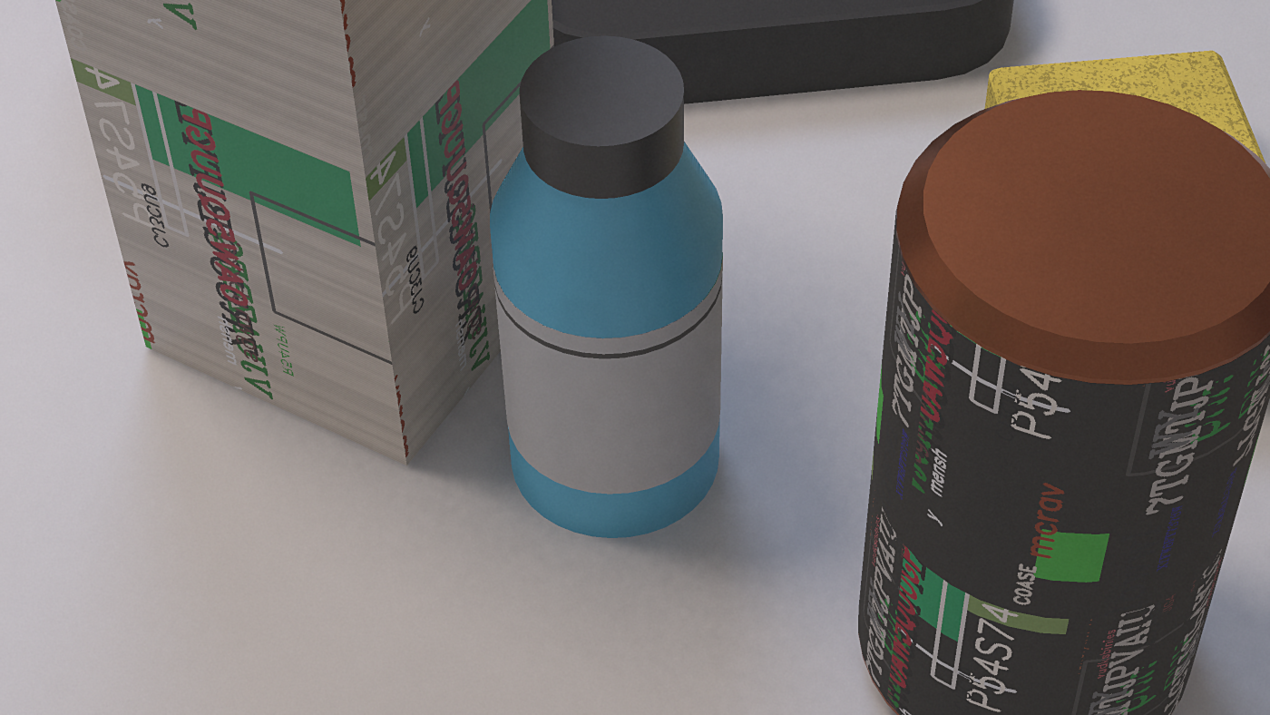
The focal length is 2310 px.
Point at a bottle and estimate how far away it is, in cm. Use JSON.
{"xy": [609, 293], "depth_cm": 42.9}
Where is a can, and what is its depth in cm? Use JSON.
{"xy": [1063, 406], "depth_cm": 36.0}
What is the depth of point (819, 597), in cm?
47.2
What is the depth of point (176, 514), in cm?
48.9
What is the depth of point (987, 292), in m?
0.361
